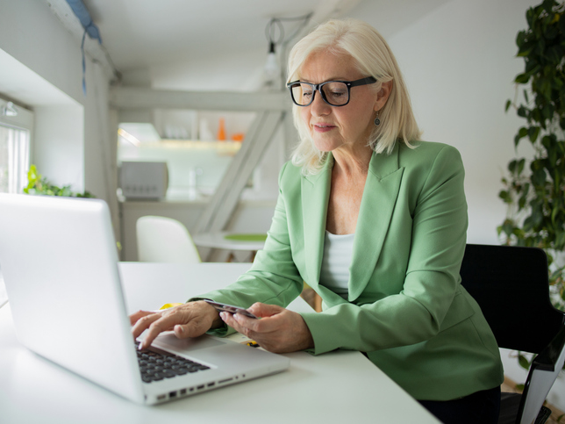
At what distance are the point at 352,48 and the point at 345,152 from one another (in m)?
0.28

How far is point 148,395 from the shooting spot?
26.6 inches

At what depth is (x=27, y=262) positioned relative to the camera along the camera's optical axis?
0.78 m

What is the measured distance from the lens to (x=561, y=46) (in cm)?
206

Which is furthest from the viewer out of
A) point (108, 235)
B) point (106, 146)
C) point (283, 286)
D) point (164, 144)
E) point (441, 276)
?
point (164, 144)

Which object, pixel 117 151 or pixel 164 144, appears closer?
pixel 117 151

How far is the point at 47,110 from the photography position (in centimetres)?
307

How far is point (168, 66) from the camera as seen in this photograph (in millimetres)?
5205

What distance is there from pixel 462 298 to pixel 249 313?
2.03 feet

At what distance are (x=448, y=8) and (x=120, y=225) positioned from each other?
3.64 m

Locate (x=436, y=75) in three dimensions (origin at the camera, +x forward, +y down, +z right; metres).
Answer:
(3.61, -1.04, 1.17)

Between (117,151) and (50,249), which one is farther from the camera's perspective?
(117,151)

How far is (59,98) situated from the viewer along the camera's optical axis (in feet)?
9.41

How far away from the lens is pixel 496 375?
3.69ft

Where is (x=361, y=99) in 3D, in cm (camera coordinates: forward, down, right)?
(124, -29, 21)

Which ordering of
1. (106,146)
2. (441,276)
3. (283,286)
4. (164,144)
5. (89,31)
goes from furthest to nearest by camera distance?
(164,144) > (106,146) > (89,31) > (283,286) > (441,276)

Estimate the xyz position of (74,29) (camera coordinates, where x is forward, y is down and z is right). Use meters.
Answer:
(2.89, -1.10, -1.26)

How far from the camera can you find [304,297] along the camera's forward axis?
14.1 feet

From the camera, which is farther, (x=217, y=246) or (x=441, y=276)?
(x=217, y=246)

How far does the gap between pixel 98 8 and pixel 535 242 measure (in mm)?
2910

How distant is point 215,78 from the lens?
6.53 meters

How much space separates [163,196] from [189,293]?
12.2ft

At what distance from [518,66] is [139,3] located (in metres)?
2.38
